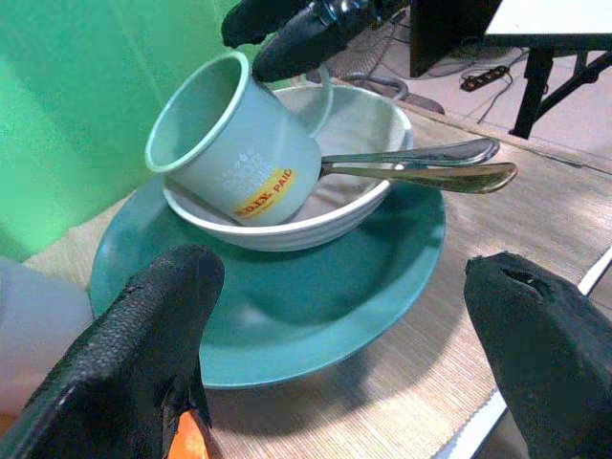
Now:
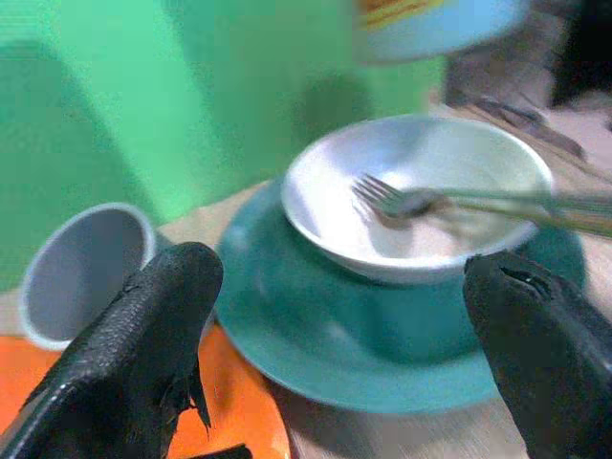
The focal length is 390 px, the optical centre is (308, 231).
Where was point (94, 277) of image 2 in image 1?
out of view
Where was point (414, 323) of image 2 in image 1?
[308, 291]
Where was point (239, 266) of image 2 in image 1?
[120, 278]
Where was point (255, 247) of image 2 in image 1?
[135, 254]
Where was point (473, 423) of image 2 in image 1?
[377, 368]
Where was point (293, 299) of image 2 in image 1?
hidden
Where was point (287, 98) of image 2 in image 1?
[143, 95]
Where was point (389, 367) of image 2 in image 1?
[290, 339]
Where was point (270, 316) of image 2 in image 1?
hidden
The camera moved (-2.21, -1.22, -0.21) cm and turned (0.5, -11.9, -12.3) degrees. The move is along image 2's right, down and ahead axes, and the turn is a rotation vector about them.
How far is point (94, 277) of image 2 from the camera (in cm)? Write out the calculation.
Match in image 1: out of view, so can't triangulate
Depth ≈ 22.9 cm
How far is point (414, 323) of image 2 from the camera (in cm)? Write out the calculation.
Match in image 1: (308, 291)
Lens distortion: small
Corrected for the turn = (308, 291) rotated by (-0.5, 11.9, 12.3) degrees = (376, 303)
Disparity in x = 376 − 414 = -38 px
Pixels from centre = 376 − 308 = 68 px
Depth = (focal length × move right − pixels from centre × move ahead) / disparity = (390 × (-2.21) − 68 × (-0.21)) / (-38) = (-861.9 − (-14.28)) / (-38) = -847.62 / (-38) = 22.3 cm
